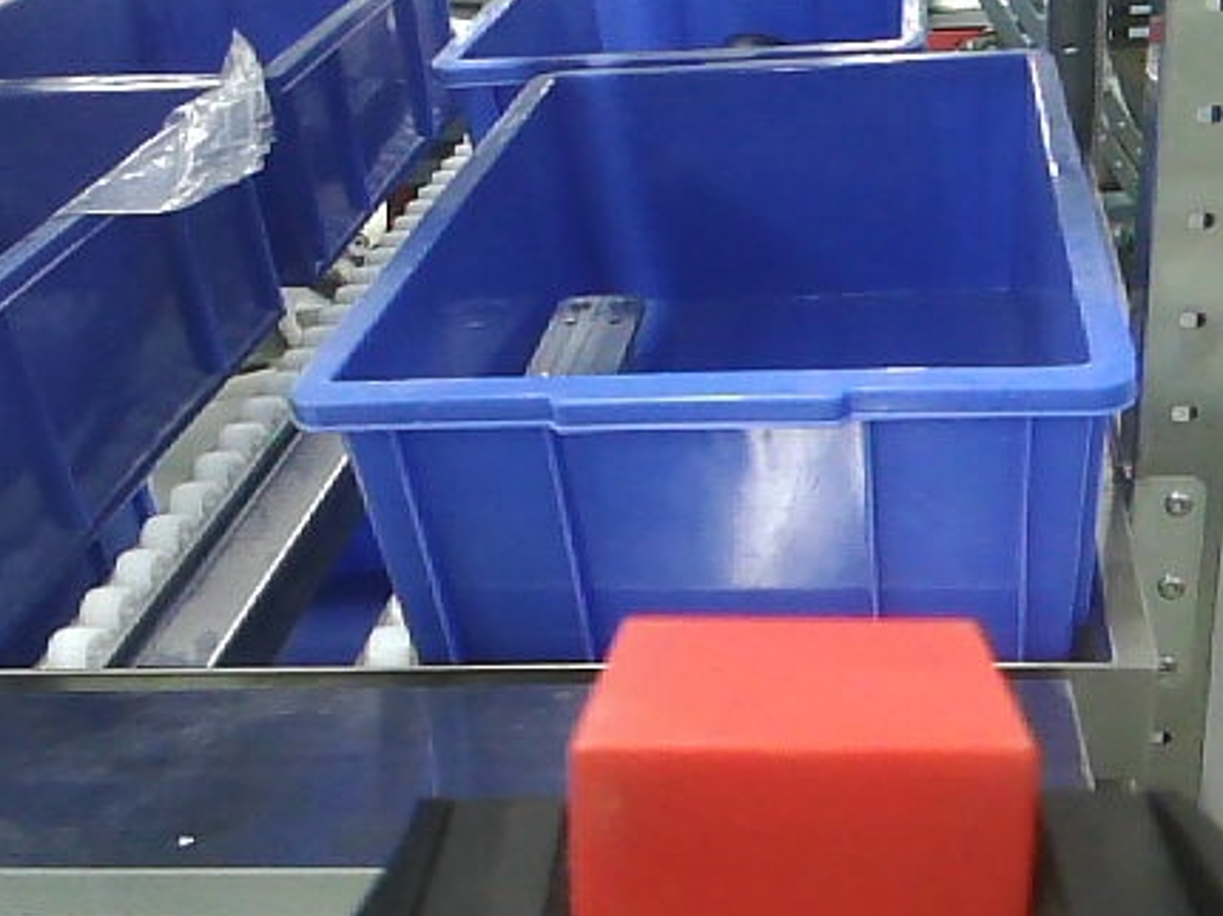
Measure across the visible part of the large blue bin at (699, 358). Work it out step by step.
Real size ≈ 34.4 cm
Edges: (316, 360), (1133, 356)
Size in the image = √((1133 − 316)² + (360 − 356)²) = 817 px
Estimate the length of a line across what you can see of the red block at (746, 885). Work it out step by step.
Real size ≈ 3.3 cm
Edges: (569, 884), (1029, 889)
Size in the image = √((1029 − 569)² + (889 − 884)²) = 460 px
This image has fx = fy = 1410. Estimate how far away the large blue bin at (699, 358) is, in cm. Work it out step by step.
Depth = focal length × real size ÷ size in the image = 1410 × 34.4 ÷ 817 = 59.4 cm
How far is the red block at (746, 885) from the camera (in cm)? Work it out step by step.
Depth = focal length × real size ÷ size in the image = 1410 × 3.3 ÷ 460 = 10.1 cm
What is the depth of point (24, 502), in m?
0.748
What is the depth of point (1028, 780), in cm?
9.9
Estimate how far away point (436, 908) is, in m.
0.097
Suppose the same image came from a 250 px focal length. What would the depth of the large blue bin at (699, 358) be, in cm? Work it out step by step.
Depth = focal length × real size ÷ size in the image = 250 × 34.4 ÷ 817 = 10.5 cm
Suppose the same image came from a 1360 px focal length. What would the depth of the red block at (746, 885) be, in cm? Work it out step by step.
Depth = focal length × real size ÷ size in the image = 1360 × 3.3 ÷ 460 = 9.8 cm
